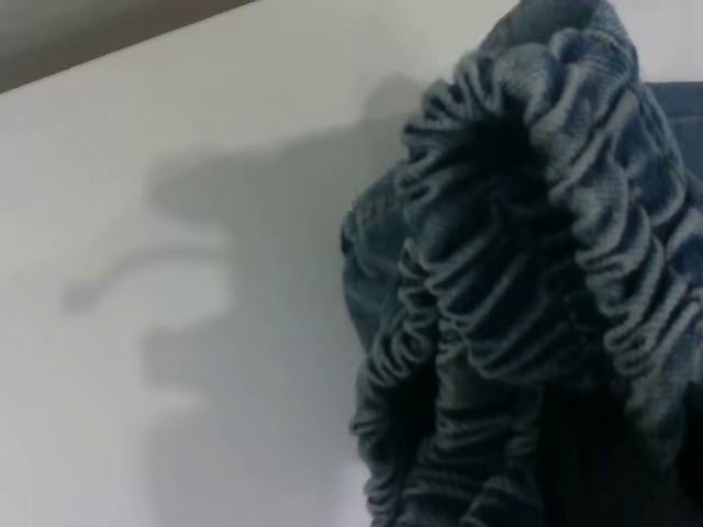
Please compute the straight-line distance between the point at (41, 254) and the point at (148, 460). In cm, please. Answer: Just about 9.5 centimetres.
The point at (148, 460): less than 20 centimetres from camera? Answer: No
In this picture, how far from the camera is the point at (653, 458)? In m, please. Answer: Maybe 0.099 metres.
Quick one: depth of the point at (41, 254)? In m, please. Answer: Close to 0.278 metres.
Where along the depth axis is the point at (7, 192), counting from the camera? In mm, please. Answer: That's 278 millimetres.
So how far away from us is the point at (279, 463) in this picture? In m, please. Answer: Depth: 0.281 metres.
